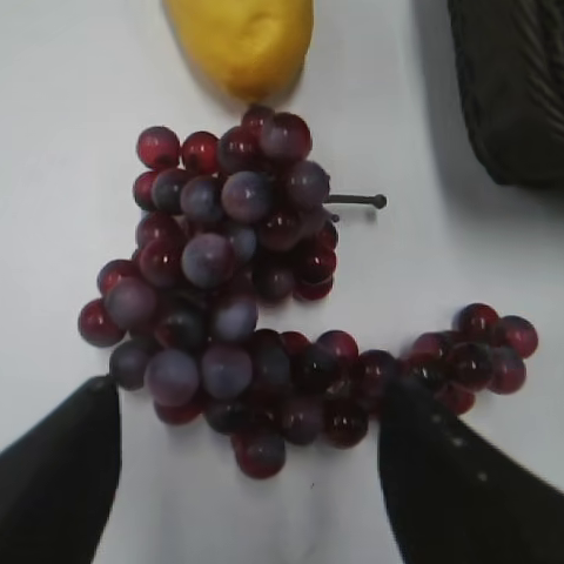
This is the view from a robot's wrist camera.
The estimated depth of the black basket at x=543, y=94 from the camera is 19 centimetres.
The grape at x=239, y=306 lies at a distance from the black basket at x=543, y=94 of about 12 centimetres.
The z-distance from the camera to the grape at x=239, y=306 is 19 centimetres.
